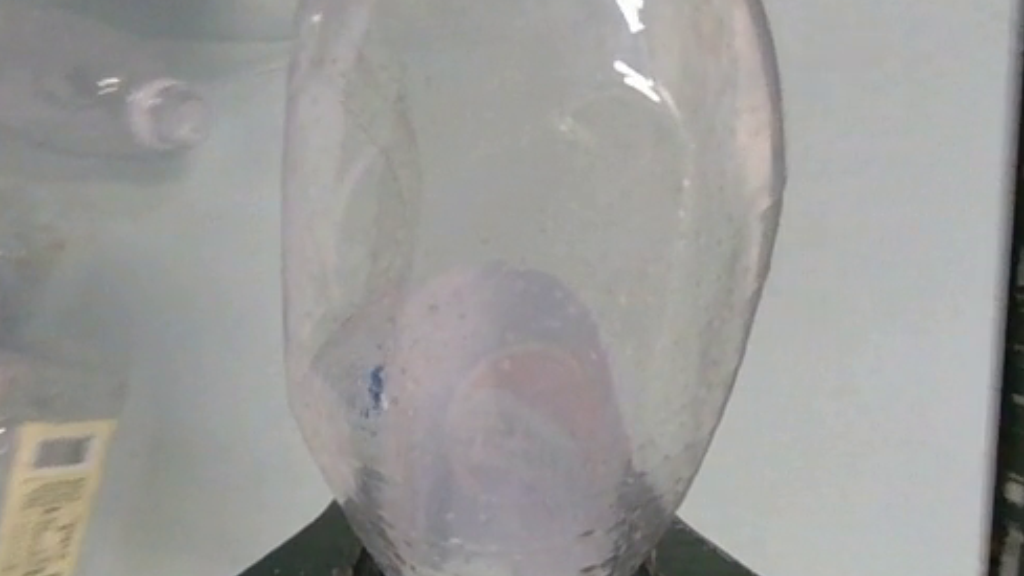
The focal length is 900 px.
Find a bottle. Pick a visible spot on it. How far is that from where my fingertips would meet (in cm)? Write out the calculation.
Where the fingertips would meet: at (508, 461), depth ≈ 14.9 cm
Bottle: at (26, 68), depth ≈ 42.2 cm
Forward = object depth - fingertip depth = 42.2 - 14.9 = 27.3 cm
Right of the fingertips ≈ -23.3 cm
Down from the fingertips ≈ -15.3 cm
Total distance = √(forward² + right² + down²) = √(27.3² + (-23.3)² + (-15.3)²) = 39.0 cm
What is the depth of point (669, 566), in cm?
9.3
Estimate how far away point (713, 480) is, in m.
0.35
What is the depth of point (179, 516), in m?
0.44
